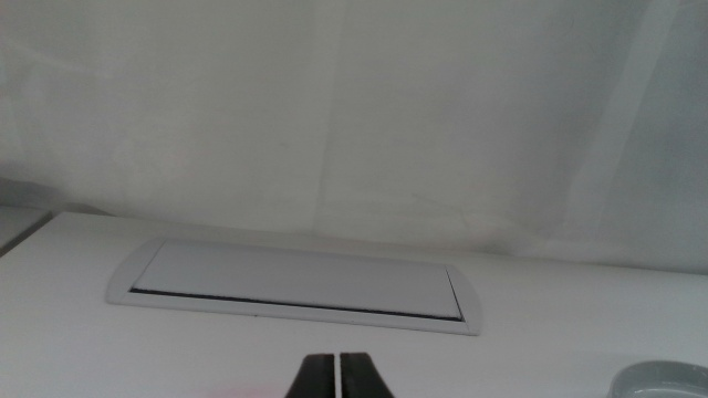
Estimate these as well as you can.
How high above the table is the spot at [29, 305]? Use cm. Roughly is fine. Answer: 0
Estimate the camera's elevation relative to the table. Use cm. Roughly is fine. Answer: 28
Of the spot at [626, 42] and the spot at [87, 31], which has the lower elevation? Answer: spot at [87, 31]
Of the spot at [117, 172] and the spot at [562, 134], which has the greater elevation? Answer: spot at [562, 134]
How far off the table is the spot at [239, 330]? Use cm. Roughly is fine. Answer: 0
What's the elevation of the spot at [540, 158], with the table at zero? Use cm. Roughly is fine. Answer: 12
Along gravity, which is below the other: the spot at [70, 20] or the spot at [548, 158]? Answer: spot at [548, 158]
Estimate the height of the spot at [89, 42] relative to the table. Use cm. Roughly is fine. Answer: 19
